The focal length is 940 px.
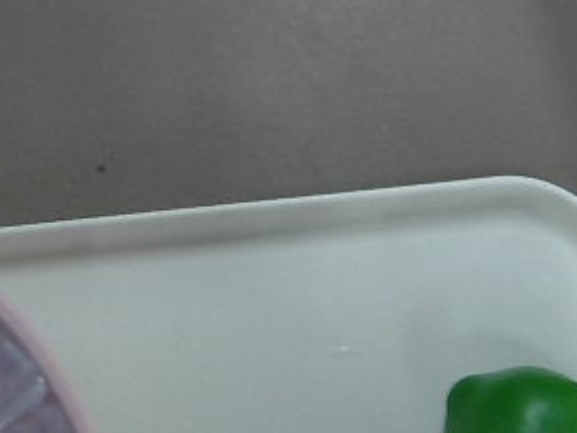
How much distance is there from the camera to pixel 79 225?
0.312 m

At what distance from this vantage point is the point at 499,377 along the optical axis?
271mm

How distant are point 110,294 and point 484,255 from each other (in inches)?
4.88

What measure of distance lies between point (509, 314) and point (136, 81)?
0.150m

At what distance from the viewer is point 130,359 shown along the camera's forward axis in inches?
12.02

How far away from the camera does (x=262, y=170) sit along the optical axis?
32.3 centimetres

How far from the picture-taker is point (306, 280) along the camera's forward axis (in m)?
0.311

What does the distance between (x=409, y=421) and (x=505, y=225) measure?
0.234ft

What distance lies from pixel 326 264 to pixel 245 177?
41mm

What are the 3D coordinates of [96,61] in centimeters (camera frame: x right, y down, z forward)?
(-7.0, -5.6, 33.4)

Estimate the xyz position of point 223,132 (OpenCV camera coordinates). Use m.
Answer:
(-0.023, -0.029, 0.326)

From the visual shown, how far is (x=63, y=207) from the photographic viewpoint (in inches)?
12.59

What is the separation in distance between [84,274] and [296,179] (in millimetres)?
78

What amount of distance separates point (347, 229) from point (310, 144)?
0.033 m

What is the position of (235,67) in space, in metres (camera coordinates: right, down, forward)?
(-0.019, -0.053, 0.332)

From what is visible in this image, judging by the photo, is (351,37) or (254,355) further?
(351,37)

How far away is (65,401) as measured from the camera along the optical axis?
205 mm

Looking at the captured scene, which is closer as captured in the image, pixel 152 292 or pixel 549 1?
pixel 152 292

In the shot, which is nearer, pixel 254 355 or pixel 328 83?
pixel 254 355

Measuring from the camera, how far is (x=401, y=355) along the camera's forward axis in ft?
1.000

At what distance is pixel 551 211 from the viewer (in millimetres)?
312
